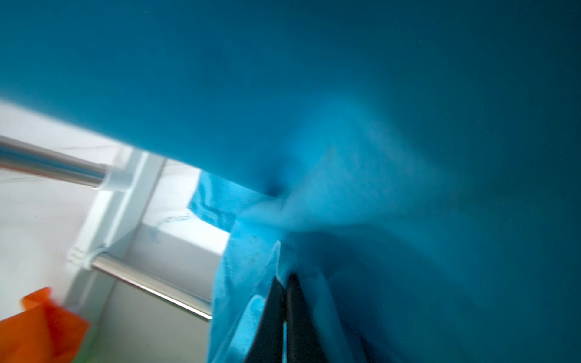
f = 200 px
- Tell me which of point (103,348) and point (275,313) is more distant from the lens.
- point (103,348)
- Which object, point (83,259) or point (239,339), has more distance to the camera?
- point (83,259)
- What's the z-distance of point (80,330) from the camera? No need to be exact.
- 195mm
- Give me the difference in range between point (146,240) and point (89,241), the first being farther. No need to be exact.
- 38mm
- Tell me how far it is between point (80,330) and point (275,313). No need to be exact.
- 247mm
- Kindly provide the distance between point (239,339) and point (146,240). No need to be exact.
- 195mm
